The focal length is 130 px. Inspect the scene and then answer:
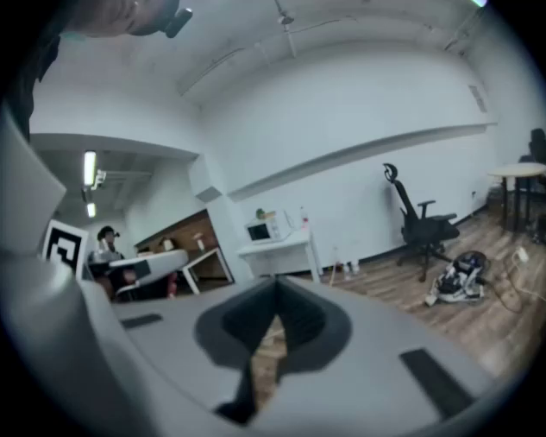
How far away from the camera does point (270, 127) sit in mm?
1412

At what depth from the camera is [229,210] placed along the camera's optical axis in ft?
5.943

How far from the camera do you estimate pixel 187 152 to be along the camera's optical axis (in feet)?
4.909

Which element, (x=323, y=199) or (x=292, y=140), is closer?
(x=292, y=140)

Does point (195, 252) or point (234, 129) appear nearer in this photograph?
point (234, 129)

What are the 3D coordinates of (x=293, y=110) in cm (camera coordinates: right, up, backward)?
(24.4, 130.4, -127.9)

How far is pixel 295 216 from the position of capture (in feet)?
5.526

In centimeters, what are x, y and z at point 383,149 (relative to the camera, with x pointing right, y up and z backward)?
(134.9, 83.4, -116.3)

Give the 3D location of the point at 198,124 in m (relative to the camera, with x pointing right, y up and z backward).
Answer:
(-1.239, 1.535, -1.684)

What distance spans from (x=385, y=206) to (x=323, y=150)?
105.6 cm

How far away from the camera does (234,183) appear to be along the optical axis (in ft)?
5.664

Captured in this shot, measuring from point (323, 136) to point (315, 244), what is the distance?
1349 mm

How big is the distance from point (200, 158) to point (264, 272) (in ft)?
6.606

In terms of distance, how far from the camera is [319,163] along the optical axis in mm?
1455

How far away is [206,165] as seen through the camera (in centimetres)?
160.6

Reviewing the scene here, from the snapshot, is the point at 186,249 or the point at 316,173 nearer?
the point at 316,173

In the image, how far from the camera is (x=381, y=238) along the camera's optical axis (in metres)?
1.383

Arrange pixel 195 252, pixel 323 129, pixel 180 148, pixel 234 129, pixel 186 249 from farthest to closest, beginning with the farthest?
pixel 186 249, pixel 195 252, pixel 234 129, pixel 180 148, pixel 323 129

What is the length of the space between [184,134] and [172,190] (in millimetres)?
1357

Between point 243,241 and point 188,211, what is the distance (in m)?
1.315

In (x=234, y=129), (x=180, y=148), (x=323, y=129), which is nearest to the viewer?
(x=323, y=129)

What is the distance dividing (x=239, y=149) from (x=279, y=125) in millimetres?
614

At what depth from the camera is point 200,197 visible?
5.922ft
